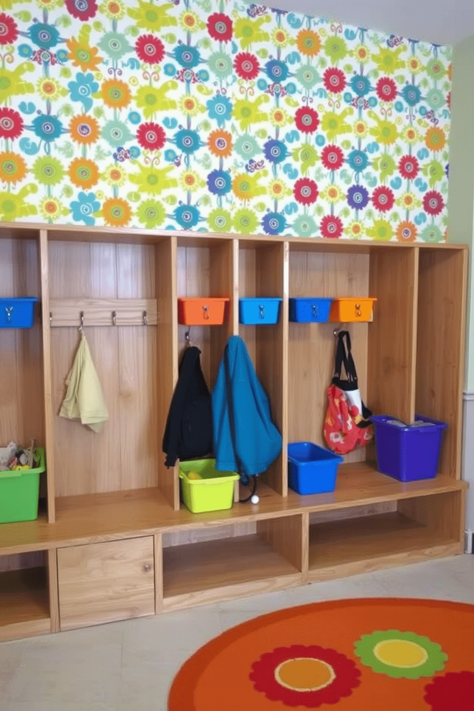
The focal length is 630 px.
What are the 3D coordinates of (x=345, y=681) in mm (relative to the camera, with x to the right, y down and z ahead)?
(370, 1116, 2141)

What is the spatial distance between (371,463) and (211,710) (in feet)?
5.96

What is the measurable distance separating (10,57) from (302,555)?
2516mm

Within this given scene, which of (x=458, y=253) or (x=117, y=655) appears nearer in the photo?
(x=117, y=655)

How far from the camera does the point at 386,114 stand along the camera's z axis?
333 centimetres

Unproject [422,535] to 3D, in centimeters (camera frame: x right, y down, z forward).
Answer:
(98, 95, 331)

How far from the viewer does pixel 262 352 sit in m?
3.13

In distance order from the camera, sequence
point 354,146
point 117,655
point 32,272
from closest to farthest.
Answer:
point 117,655 < point 32,272 < point 354,146

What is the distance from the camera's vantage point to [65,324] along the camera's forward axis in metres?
2.82

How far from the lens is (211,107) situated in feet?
9.78

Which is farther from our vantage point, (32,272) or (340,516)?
(340,516)

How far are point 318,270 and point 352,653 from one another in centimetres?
184

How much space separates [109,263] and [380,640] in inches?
77.7

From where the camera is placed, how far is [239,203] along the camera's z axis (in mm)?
3070

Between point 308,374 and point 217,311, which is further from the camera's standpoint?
point 308,374

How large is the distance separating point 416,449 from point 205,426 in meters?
1.12

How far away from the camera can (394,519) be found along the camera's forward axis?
3551 mm

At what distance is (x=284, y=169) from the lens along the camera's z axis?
3143 mm

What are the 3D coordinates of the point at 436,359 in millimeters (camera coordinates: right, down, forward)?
(1076, 22, 3373)

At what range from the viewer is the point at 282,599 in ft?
8.93

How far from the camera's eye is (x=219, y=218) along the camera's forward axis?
304 cm

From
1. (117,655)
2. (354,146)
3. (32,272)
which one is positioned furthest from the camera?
(354,146)

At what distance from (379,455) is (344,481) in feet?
0.90
